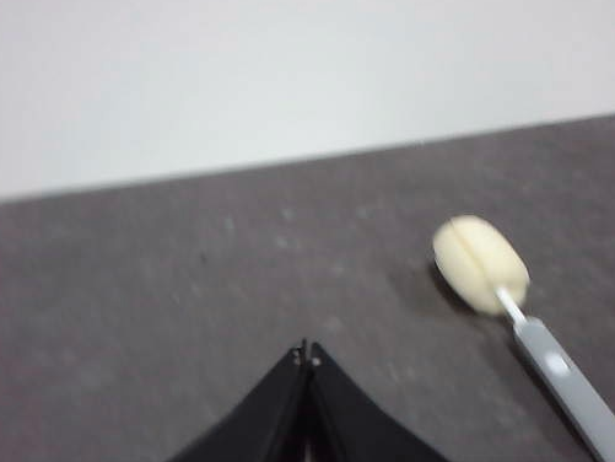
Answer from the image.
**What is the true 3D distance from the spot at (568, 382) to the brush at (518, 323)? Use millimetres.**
About 57 millimeters.

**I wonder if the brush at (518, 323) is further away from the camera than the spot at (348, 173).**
Nope.

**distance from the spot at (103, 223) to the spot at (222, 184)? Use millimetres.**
About 153 millimeters.

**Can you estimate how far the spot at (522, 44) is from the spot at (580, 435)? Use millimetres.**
About 619 millimeters.

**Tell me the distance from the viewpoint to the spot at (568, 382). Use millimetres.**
About 304 millimeters.

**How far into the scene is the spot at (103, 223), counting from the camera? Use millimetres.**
About 624 millimeters.

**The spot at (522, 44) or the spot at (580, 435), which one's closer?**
The spot at (580, 435).

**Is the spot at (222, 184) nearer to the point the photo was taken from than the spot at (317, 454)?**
Nope.

